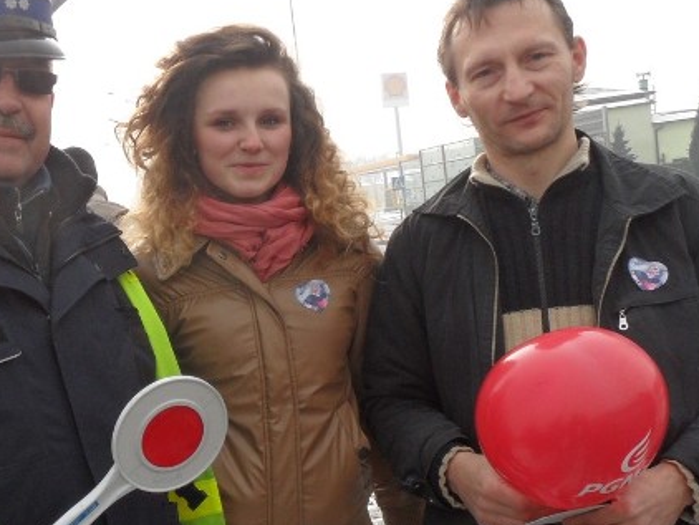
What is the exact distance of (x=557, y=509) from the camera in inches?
70.9

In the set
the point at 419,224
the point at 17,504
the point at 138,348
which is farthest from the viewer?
the point at 419,224

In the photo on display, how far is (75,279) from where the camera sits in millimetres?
1799

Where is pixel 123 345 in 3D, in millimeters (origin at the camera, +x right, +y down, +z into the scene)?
(-436, 159, 1813)

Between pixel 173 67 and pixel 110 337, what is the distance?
0.90 metres

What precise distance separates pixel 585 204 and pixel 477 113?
0.99 ft

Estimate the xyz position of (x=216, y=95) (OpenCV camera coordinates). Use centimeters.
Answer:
(-33, -41, 238)

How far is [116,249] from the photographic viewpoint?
198cm

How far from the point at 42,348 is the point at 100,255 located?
11.4 inches

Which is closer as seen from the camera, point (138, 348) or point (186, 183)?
point (138, 348)

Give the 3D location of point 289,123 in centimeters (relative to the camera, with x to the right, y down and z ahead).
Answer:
(-16, -35, 248)

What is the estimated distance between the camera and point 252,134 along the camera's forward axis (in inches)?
93.2

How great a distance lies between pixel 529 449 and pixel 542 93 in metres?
0.80

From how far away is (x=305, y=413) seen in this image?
7.41 feet

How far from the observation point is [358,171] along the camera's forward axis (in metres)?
2.64

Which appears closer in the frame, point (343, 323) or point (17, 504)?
point (17, 504)

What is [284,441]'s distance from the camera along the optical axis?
222cm

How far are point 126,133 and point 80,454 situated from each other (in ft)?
3.69

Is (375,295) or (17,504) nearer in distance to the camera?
(17,504)

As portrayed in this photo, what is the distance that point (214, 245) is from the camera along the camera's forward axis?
230 centimetres

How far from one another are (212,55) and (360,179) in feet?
1.92

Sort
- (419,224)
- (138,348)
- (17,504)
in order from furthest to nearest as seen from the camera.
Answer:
(419,224), (138,348), (17,504)

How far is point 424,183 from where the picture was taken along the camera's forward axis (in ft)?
104
